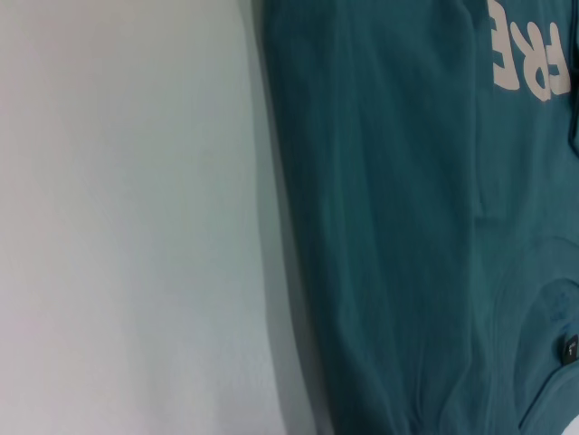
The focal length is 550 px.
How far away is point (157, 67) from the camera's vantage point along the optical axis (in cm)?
16.9

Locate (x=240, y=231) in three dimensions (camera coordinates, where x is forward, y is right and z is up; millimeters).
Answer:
(180, -14, -3)

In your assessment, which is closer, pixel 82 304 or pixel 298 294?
pixel 82 304

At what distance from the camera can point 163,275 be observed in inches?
6.27

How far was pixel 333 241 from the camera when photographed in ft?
0.642

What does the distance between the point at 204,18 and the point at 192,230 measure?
7.2 cm

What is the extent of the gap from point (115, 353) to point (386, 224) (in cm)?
11.3

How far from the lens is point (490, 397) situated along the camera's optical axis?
24.5 cm

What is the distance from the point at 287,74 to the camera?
20.0cm

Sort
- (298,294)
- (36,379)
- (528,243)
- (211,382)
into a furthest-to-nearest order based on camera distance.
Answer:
(528,243), (298,294), (211,382), (36,379)

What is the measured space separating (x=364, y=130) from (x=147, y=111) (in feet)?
0.287

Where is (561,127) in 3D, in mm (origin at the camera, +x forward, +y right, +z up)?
(350, 174, 59)

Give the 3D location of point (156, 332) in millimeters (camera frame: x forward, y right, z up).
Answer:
(155, -36, -31)

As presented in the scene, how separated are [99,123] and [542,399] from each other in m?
0.249

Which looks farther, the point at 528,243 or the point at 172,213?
the point at 528,243

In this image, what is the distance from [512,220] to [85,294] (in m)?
0.220

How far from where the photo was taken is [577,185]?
13.78 inches

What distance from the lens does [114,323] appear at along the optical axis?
0.485ft

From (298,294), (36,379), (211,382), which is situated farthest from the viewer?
(298,294)

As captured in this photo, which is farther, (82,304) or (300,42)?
(300,42)

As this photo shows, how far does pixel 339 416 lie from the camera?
0.192m

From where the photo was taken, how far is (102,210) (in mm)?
151

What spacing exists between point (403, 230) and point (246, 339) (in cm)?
8.0
